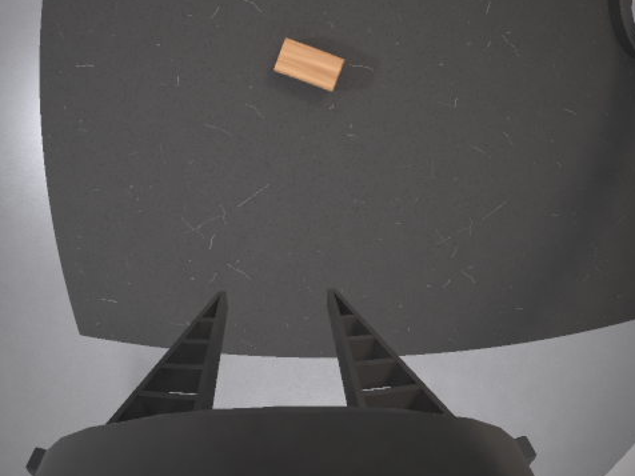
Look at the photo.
(1) Can you tell me which is farther away, the point at 63,400 or the point at 303,51?
1) the point at 63,400
2) the point at 303,51
Solution: 1
(2) Please report the distance between the lens and the block at 308,64.
1) 8.1 inches
2) 19.3 inches
3) 12.5 inches
4) 5.2 inches
Solution: 1
(3) camera to the point at 534,66 distance pls
1) 17.1 inches
2) 9.2 inches
Solution: 2
(4) what is distance between the point at 303,51 and the block at 308,64
1) 0.4 inches
2) 1.7 inches
3) 3.7 inches
4) 0.8 inches
Solution: 1
